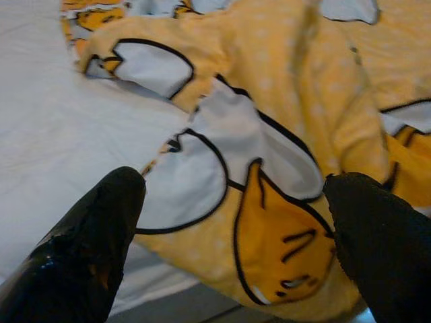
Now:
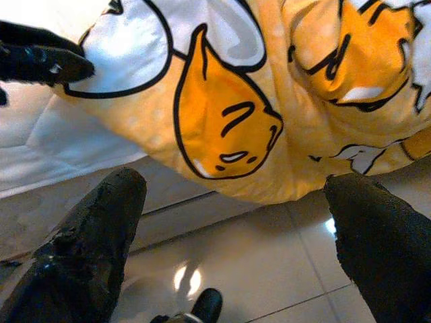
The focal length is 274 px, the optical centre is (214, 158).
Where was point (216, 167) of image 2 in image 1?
[276, 292]
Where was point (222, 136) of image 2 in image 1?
[283, 262]
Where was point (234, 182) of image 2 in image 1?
[292, 305]
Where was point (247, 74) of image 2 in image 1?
[308, 204]
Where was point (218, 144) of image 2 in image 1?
[278, 270]
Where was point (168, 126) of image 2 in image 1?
[227, 255]
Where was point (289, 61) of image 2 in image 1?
hidden
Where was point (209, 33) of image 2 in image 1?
[266, 166]
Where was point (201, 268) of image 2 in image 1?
out of view
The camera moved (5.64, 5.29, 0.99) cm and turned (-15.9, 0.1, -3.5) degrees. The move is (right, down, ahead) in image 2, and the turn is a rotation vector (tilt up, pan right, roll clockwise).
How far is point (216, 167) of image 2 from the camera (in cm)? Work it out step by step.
Same point in image 1: (276, 292)
Lens distortion: small
With the camera's turn undone = (276, 292) rotated by (15.9, -0.1, 3.5) degrees = (265, 210)
Parallax in x = 265 − 216 = 49 px
Pixels from centre = 265 − 214 = 51 px
Depth = (focal length × move right − pixels from centre × move ahead) / parallax = (274 × 5.64 − 51 × 0.99) / 49 = (1545.36 − 50.49) / 49 = 1494.87 / 49 = 30.5 cm
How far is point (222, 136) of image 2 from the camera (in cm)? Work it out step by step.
Same point in image 1: (283, 262)
Lens distortion: small
With the camera's turn undone = (283, 262) rotated by (15.9, -0.1, 3.5) degrees = (274, 185)
Parallax in x = 274 − 222 = 52 px
Pixels from centre = 274 − 214 = 60 px
Depth = (focal length × move right − pixels from centre × move ahead) / parallax = (274 × 5.64 − 60 × 0.99) / 52 = (1545.36 − 59.4) / 52 = 1485.96 / 52 = 28.6 cm
